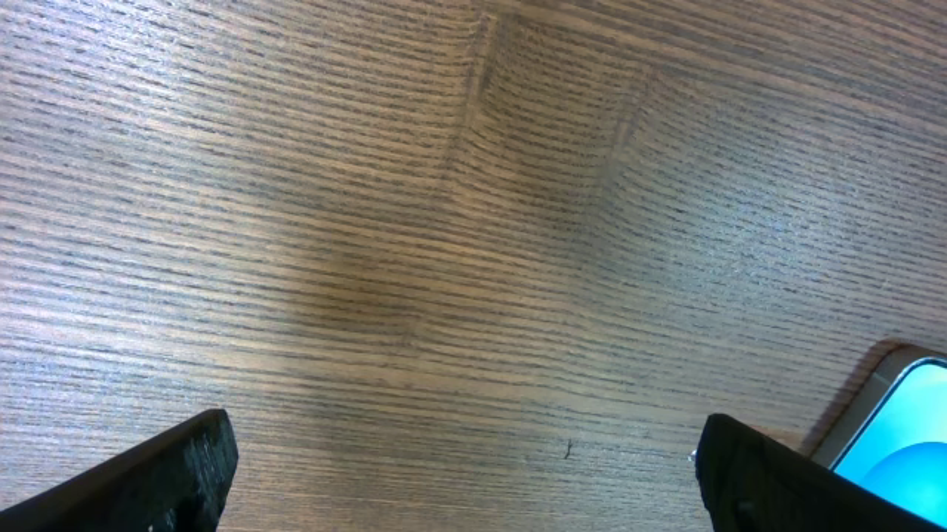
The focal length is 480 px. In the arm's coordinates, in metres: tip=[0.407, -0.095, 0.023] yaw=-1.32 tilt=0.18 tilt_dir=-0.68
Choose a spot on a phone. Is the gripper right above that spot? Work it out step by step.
Phone: pixel (882, 448)
Spot straight below the gripper: (451, 348)
Offset right in the image ≈ 0.140 m
Offset up in the image ≈ -0.044 m
Image right, in the arm's axes = (cos(yaw), sin(yaw)) = (cos(-1.32), sin(-1.32)) = (0.248, -0.969)
Image up, in the arm's axes = (-sin(yaw), cos(yaw)) = (0.969, 0.248)
Move = offset right × image right + offset up × image up = 0.140 × (0.248, -0.969) + (-0.044) × (0.969, 0.248) = (-0.008, -0.147) m
Target = tip + move = (0.407, -0.095) + (-0.008, -0.147) = (0.399, -0.242) m
Distance to move = √((-0.008)² + (-0.147)²) = 0.147 m
Lined up (within 0.02 m)? 0.147 ≥ 0.02, so no
